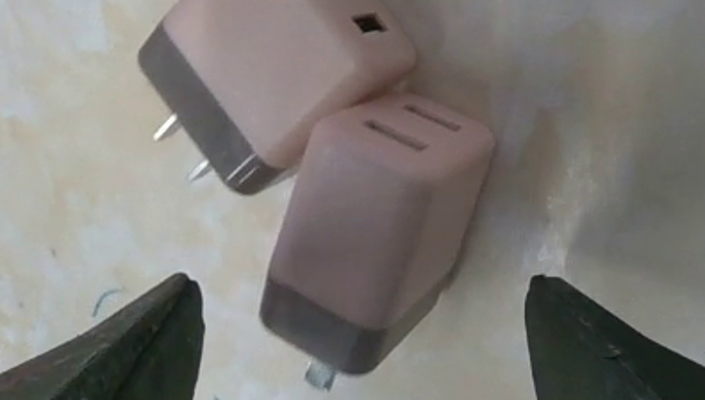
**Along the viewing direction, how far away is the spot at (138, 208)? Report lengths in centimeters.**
21.9 centimeters

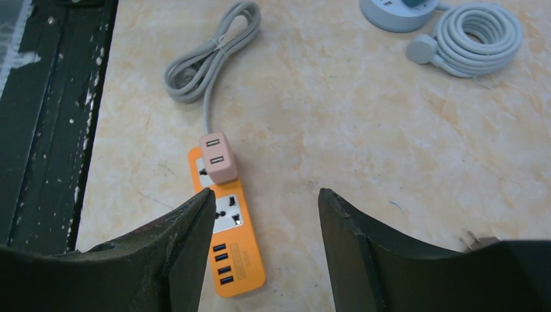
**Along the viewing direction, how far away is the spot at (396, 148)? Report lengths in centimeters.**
34.8 centimeters

